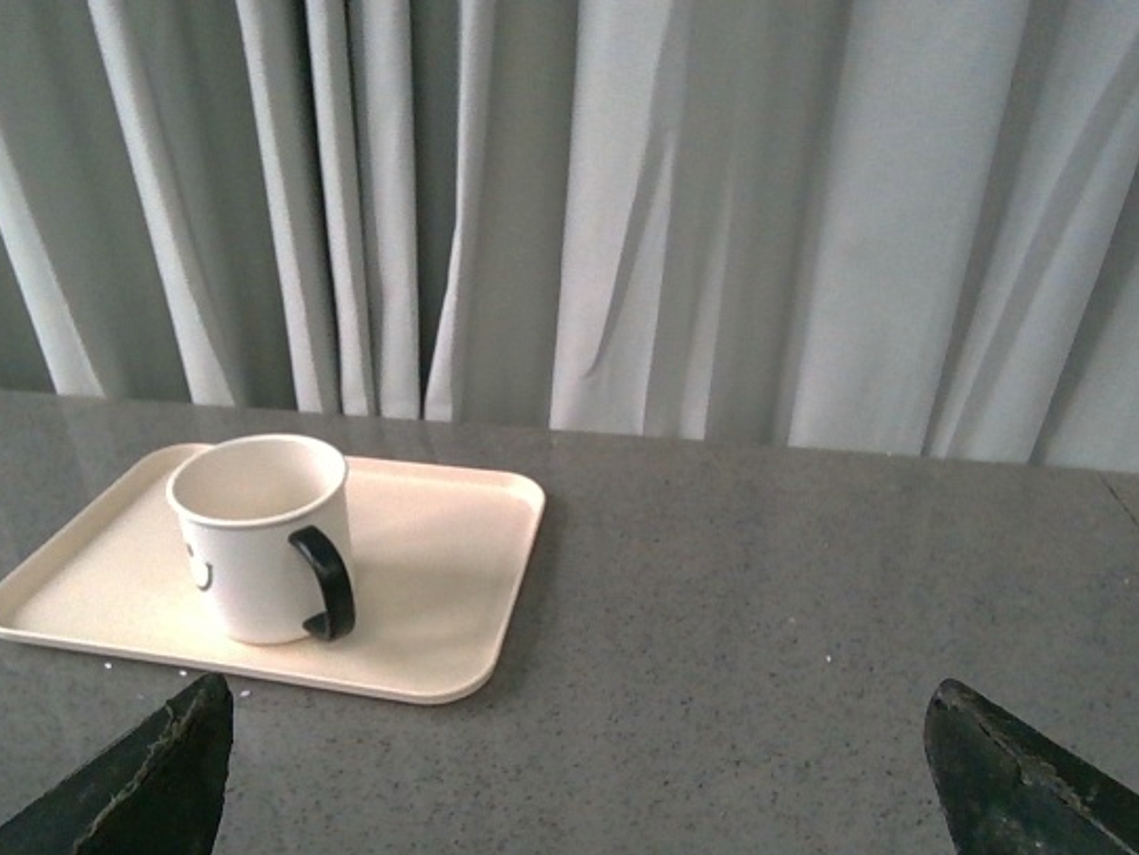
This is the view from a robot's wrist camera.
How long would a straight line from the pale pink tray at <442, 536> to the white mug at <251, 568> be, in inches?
6.2
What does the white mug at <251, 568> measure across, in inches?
3.2
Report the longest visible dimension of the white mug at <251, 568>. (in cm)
12.0
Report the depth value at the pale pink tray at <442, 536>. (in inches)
22.0
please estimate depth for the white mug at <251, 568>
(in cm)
42.9
